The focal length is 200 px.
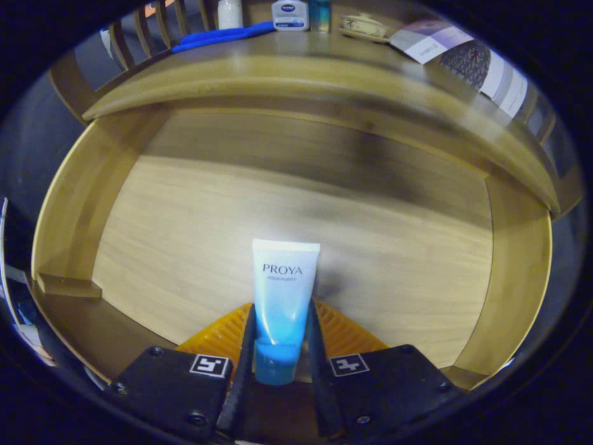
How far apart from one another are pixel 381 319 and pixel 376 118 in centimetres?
24.5

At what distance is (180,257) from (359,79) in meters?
0.221

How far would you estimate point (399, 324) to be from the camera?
0.508 ft

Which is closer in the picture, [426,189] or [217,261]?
[217,261]

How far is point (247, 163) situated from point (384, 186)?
151 mm

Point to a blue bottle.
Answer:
(320, 12)

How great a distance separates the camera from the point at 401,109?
8.2 centimetres

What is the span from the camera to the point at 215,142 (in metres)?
0.220

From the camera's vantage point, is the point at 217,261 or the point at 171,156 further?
the point at 171,156

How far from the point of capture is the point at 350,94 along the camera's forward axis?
0.083 metres

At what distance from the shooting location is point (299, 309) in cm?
12.3

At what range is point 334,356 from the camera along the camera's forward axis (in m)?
0.069

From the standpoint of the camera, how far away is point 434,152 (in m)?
0.214

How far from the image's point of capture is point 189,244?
0.178m

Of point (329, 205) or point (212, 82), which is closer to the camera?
point (212, 82)

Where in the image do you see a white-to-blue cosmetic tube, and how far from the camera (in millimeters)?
(284, 296), 122 millimeters

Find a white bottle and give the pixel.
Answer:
[229,12]

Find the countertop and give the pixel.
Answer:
(280,68)

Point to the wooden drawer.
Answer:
[82, 201]

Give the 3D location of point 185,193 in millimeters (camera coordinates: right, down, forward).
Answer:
(-121, -37, 197)

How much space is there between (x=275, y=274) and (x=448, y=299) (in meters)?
0.197

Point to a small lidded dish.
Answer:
(363,25)

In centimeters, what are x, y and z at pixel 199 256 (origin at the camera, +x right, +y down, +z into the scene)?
(-9.0, 3.7, 17.4)
